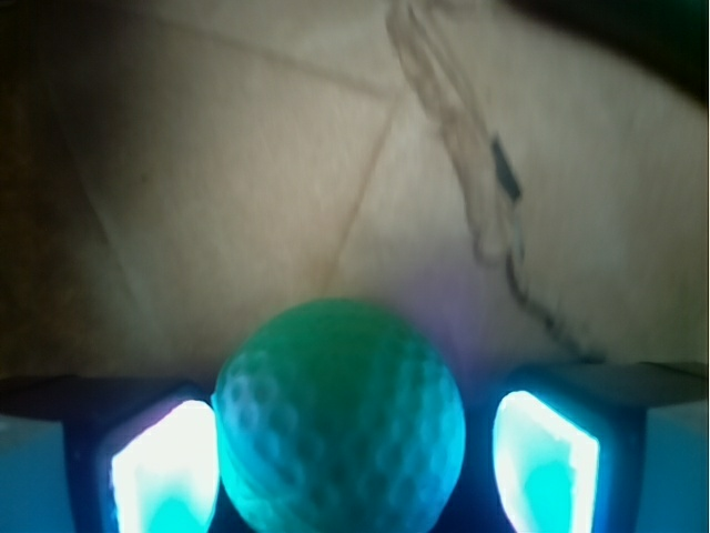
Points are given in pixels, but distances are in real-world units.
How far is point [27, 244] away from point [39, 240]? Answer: 0.005 m
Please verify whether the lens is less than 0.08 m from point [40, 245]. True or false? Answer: False
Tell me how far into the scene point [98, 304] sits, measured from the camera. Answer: 0.101 m
